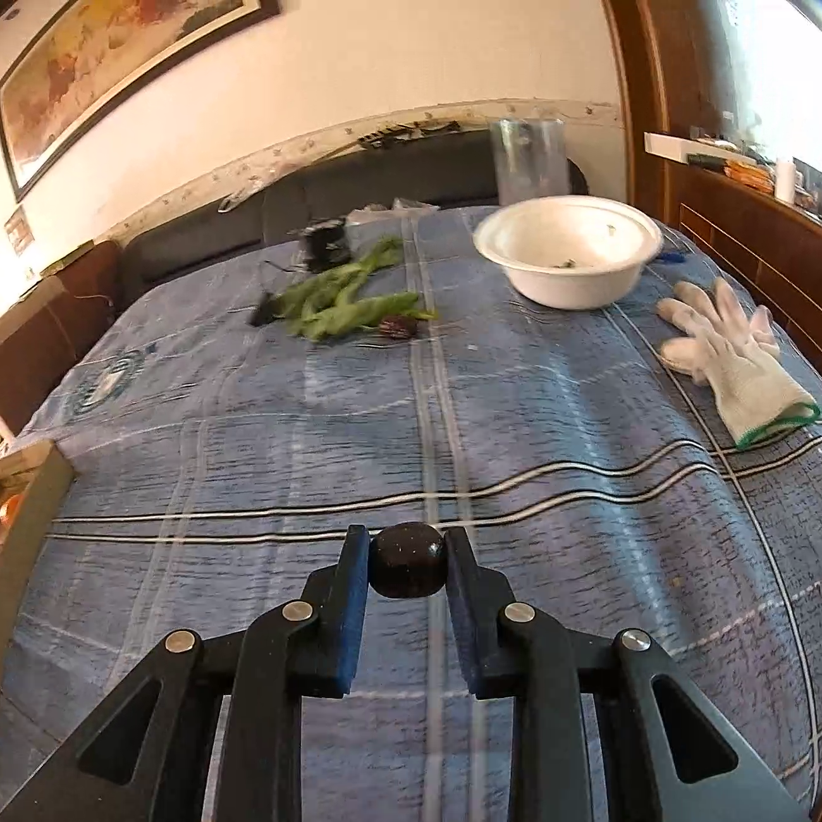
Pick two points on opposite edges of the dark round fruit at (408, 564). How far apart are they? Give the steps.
Physical size ≈ 2.3 cm
Endpoints: (408, 522), (408, 599)
Apparent size = 599 - 522 = 77 px
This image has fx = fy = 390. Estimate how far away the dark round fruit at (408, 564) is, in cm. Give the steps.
Distance from the camera = focal length × physical size / apparent size = 390 × 2.3 / 77 = 11.6 cm
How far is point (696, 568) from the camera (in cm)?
11.7
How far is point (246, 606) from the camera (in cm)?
15.2
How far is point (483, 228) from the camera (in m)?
0.286
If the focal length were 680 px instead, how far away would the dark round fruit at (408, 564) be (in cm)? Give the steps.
Distance from the camera = focal length × physical size / apparent size = 680 × 2.3 / 77 = 20.3 cm
